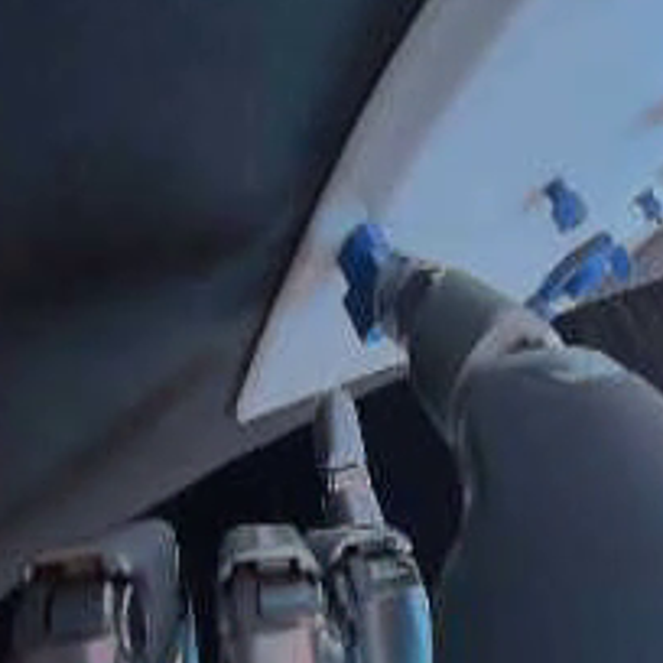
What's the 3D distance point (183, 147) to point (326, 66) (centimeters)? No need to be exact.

Approximately 3 centimeters.

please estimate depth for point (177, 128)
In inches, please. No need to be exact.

Approximately 4 inches.

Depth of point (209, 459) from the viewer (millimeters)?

Approximately 231 millimeters.

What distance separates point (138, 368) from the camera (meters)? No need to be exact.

Approximately 0.14 meters.

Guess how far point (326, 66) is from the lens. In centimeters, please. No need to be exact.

Approximately 10 centimeters.

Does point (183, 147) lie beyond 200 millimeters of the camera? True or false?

False.

